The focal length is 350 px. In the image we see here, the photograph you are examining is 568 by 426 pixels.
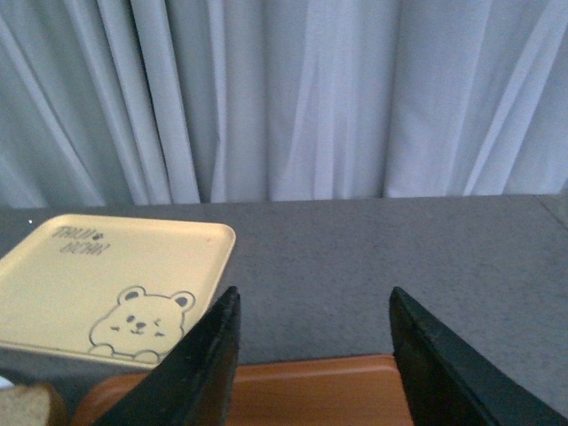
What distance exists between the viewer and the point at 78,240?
1.680ft

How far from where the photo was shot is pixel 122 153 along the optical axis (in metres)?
0.522

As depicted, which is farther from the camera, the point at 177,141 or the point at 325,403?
the point at 177,141

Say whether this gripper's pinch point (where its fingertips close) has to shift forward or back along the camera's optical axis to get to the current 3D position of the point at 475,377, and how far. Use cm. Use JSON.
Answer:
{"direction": "back", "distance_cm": 3.5}

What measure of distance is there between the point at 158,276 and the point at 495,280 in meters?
0.411

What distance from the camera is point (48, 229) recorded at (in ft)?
1.747

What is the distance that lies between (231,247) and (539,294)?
37.0 centimetres

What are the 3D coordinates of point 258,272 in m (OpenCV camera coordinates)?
(-0.032, 0.069, 0.445)

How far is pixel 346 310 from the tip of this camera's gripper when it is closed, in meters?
0.306

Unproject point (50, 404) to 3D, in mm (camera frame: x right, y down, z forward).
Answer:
(-159, 127, 238)

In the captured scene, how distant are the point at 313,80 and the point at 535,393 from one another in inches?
15.61

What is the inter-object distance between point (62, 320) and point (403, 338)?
420 millimetres

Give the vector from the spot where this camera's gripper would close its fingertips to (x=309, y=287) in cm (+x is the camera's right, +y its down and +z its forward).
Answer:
(2.2, 6.0, 32.0)

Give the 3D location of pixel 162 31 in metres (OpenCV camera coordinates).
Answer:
(-0.145, -0.222, 0.419)

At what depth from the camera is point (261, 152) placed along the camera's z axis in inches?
21.13

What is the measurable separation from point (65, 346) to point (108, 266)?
12.2 cm

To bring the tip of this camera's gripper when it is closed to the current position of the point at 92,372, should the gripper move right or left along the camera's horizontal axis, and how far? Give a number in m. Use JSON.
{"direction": "left", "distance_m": 0.194}

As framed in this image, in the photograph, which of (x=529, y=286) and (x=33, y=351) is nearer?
(x=33, y=351)

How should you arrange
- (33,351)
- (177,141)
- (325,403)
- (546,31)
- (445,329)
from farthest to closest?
(177,141), (546,31), (33,351), (325,403), (445,329)

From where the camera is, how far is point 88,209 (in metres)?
0.587

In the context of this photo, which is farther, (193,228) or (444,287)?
(193,228)

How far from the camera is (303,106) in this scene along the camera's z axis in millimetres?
463

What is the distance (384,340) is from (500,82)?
1.130ft

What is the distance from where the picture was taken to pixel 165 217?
21.82 inches

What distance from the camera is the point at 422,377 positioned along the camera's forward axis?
0.077m

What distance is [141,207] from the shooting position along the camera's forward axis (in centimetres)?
58.1

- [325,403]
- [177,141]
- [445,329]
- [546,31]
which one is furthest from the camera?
[177,141]
